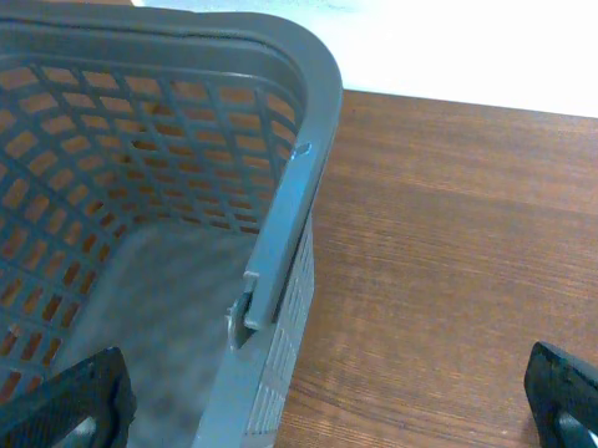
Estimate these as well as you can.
How far from the camera would you say the spot at pixel (297, 380) is?

16.0 inches

Work out how much farther the spot at pixel (307, 342) lies from the camera than the spot at pixel (71, 428) does.

13.4 inches

Depth of the spot at pixel (212, 132) from the viewer?

13.0 inches

checking depth order, the spot at pixel (207, 122) or the spot at pixel (416, 265) nearer the camera?

the spot at pixel (207, 122)

Let me check the distance from the spot at pixel (506, 415) to the spot at pixel (207, 122).

14.5 inches

